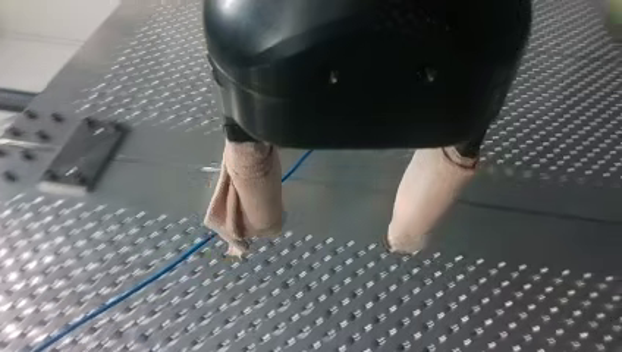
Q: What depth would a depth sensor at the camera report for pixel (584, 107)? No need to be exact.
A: Close to 59 cm.
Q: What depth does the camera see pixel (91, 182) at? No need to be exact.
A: 44 cm, roughly.
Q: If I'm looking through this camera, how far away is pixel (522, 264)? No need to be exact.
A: Around 41 cm.
